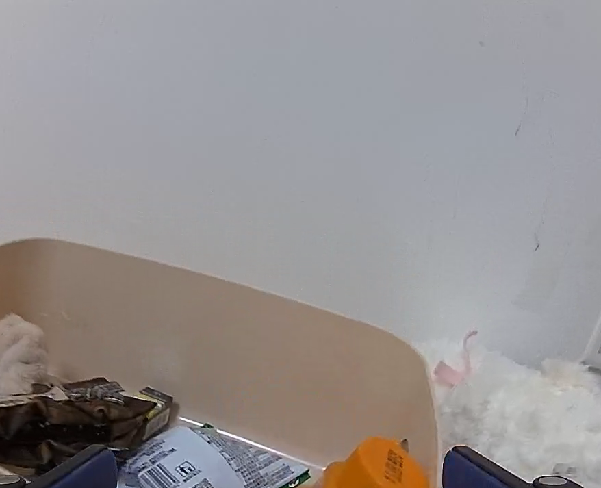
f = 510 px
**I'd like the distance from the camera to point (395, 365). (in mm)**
about 303mm

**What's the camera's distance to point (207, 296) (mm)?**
about 335mm

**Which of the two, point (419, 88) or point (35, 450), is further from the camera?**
point (419, 88)

